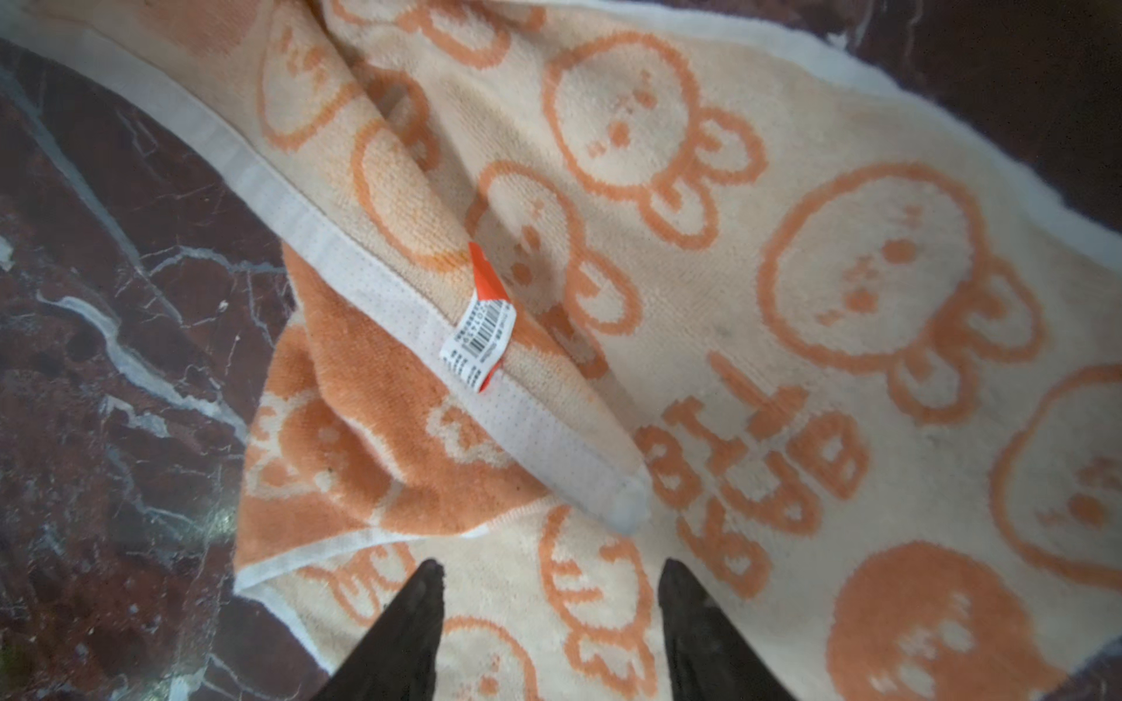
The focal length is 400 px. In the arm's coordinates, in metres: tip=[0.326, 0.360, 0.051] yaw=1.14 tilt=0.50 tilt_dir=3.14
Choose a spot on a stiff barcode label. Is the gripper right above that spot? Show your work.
Stiff barcode label: pixel (473, 349)
Spot straight below the gripper: (566, 515)
Error right in the picture ≈ -0.024 m
Error up in the picture ≈ 0.052 m
Picture right, in the arm's axes = (cos(yaw), sin(yaw)) = (cos(1.14), sin(1.14)) = (0.418, 0.909)
Picture up, in the arm's axes = (-sin(yaw), cos(yaw)) = (-0.909, 0.418)
Move = error right × picture right + error up × picture up = -0.024 × (0.418, 0.909) + 0.052 × (-0.909, 0.418) = (-0.057, 0.000) m
Goal = tip + move = (0.326, 0.360) + (-0.057, 0.000) = (0.269, 0.360) m
Length of the move = √((-0.057)² + 0.000²) = 0.057 m
Lined up (within 0.02 m)? 0.057 ≥ 0.02, so no
